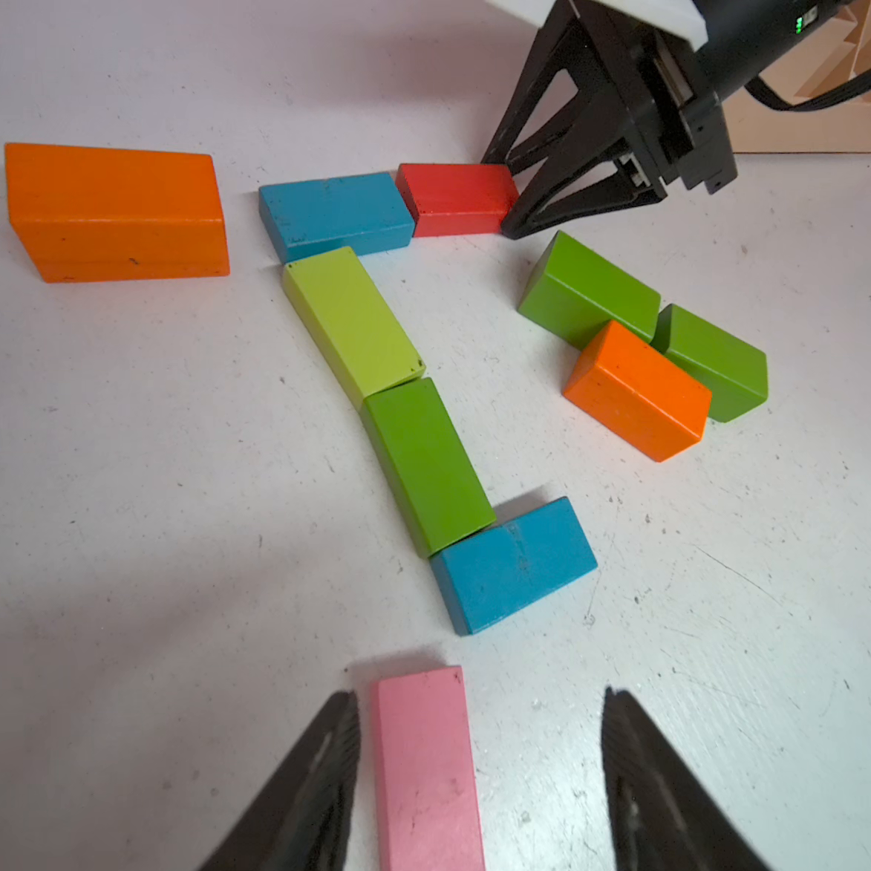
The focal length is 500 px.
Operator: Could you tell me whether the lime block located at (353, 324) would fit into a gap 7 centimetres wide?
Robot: yes
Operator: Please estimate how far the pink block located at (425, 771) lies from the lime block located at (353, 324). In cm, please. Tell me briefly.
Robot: Somewhere around 14.7 centimetres.
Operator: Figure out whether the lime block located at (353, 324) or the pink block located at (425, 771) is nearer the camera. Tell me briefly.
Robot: That's the pink block.
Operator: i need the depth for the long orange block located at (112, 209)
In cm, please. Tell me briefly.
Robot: The long orange block located at (112, 209) sits about 16.2 centimetres away.
